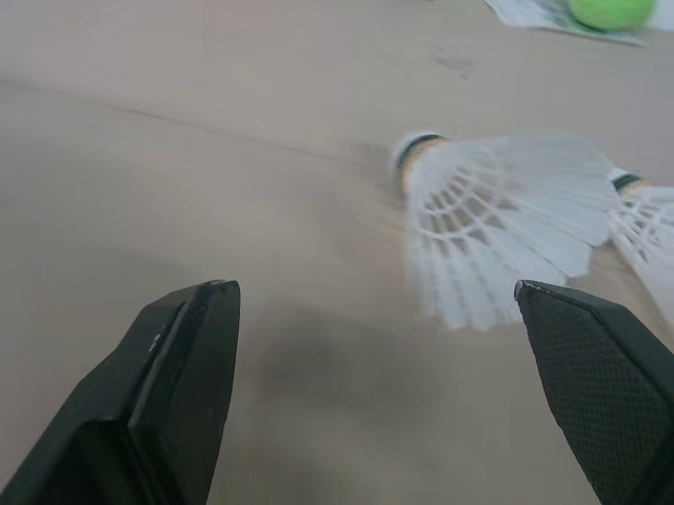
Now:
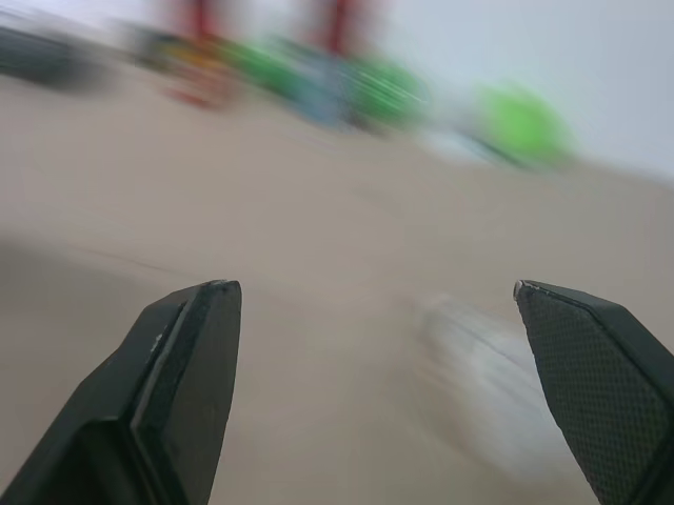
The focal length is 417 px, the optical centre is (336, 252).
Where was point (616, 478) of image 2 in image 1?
on the gripper
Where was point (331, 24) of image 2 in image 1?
out of view
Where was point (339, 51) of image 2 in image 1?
out of view
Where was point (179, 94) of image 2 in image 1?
out of view
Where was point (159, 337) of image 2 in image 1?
on the gripper
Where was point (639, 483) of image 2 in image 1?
on the gripper
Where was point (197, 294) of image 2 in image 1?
on the gripper
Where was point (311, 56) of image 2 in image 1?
out of view
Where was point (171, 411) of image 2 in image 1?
on the gripper
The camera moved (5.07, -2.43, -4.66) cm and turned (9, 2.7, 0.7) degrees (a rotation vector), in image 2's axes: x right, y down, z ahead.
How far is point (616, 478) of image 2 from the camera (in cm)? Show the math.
Match in image 1: it moves with the camera, so can't triangulate
Depth by eye: about 6.6 cm
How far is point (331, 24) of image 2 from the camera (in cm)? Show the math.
Match in image 1: out of view, so can't triangulate
Depth by eye: about 42.5 cm
